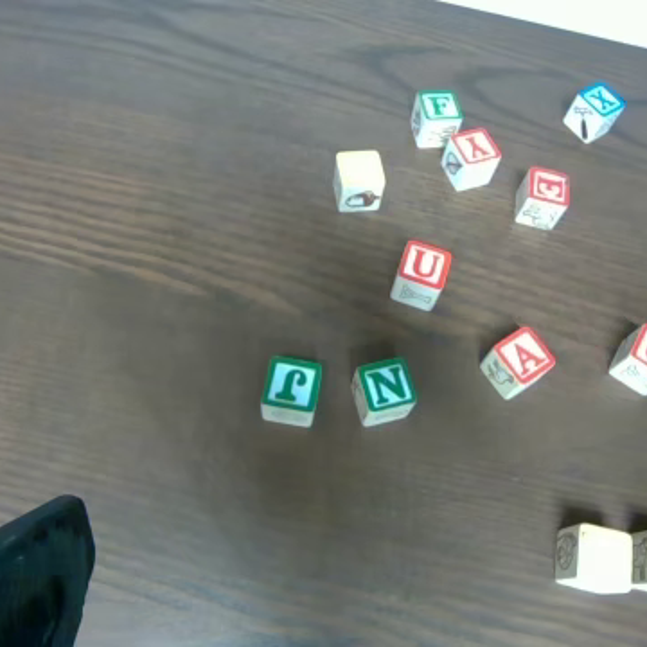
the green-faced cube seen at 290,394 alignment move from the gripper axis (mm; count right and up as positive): (-44, -107)
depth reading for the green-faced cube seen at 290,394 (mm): 328
